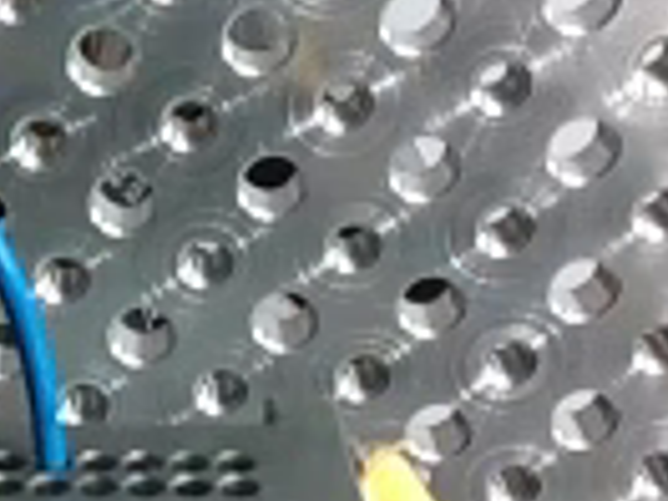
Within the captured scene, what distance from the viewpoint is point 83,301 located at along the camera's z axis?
20.9cm

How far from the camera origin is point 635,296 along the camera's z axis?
217 millimetres

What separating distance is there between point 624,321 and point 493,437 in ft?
0.080

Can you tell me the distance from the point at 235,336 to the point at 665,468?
6.5 cm

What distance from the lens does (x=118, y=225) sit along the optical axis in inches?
8.08

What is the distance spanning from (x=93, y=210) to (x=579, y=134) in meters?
0.064

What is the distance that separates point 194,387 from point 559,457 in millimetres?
53

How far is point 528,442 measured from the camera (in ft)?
0.736

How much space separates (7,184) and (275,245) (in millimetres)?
37

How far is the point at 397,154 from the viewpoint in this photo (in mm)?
206

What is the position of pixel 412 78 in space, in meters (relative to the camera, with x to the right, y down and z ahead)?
(0.010, -0.022, 0.202)

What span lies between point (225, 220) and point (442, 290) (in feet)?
0.105

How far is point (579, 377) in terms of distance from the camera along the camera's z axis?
221 millimetres

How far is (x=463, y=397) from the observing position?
0.221m

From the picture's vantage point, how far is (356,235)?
213 millimetres

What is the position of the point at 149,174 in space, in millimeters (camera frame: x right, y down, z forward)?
(-24, -10, 203)

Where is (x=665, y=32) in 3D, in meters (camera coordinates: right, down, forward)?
(0.041, -0.027, 0.203)

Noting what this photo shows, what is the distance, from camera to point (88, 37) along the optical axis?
196mm
